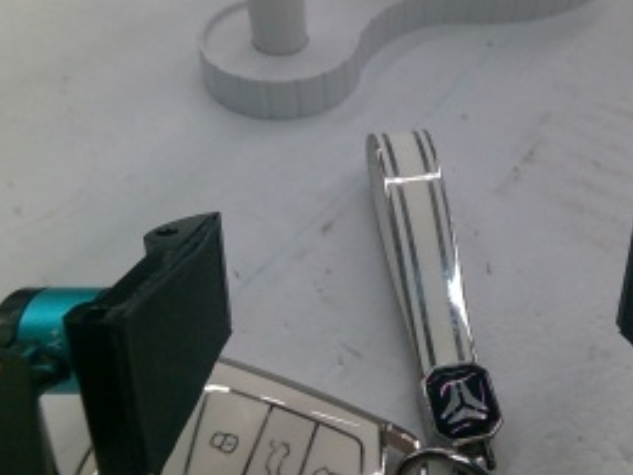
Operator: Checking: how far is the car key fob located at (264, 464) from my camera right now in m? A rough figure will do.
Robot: 0.10 meters
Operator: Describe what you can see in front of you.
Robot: A white car key with a striped white and silver strap lies on a whitish, slightly scuffed surface. Behind it is a pale grey object with a wavy outline and an upright post. Black gripper parts show at the left and right edges, with a teal piece on the left.
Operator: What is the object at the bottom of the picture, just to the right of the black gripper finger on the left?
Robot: It is a white car key fob with silver trim and buttons marked with icons.
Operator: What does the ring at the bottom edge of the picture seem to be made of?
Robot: It seems to be made of shiny, silver-coloured metal.
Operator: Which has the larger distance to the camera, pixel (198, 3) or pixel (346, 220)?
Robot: pixel (198, 3)
